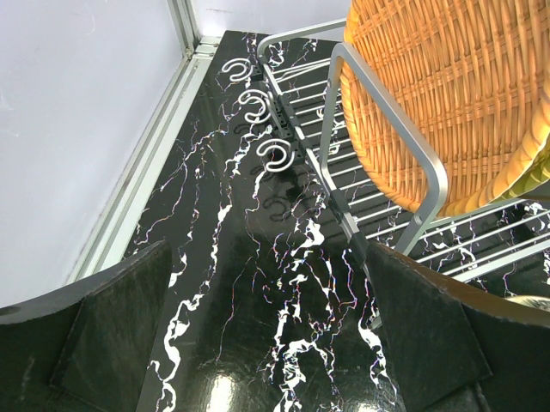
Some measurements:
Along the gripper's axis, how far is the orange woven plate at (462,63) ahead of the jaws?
about 0.094 meters

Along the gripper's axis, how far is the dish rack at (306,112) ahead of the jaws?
about 0.388 meters

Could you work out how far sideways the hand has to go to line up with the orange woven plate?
0.102 meters to the right

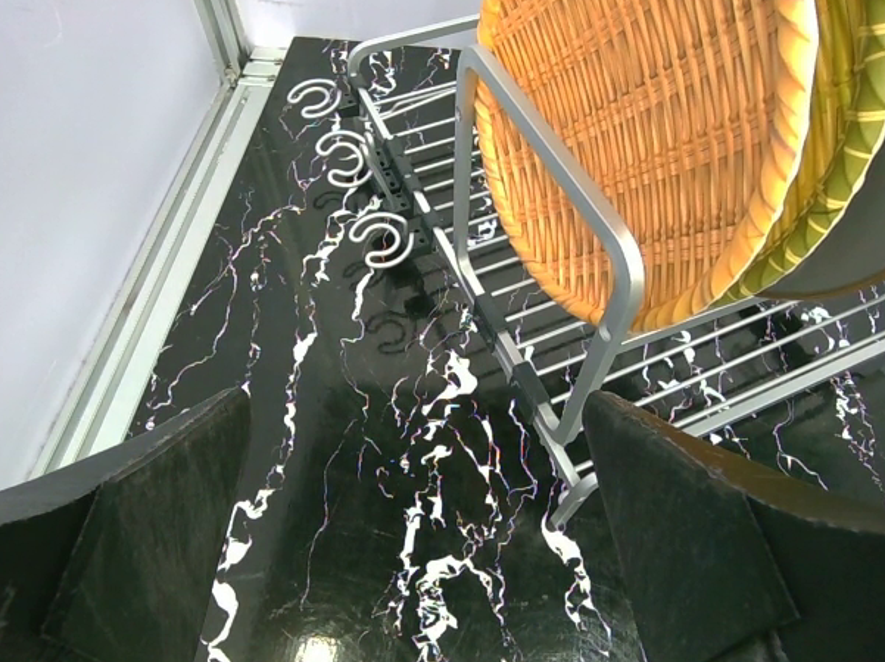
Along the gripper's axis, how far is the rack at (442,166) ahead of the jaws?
about 0.395 meters

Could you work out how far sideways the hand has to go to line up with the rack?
0.012 meters to the right

